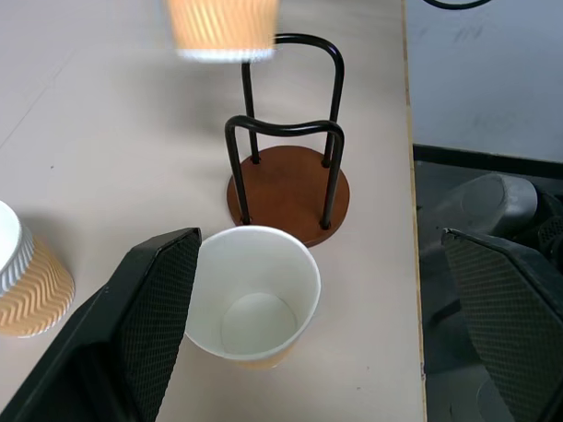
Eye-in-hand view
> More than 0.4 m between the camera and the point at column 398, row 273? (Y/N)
N
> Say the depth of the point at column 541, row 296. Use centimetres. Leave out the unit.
6.5
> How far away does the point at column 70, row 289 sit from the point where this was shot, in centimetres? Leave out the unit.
26.4
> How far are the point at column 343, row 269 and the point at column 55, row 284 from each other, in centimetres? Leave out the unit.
20.2
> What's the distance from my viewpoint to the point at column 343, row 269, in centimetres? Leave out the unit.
28.0
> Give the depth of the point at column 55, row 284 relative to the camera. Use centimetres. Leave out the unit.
24.0
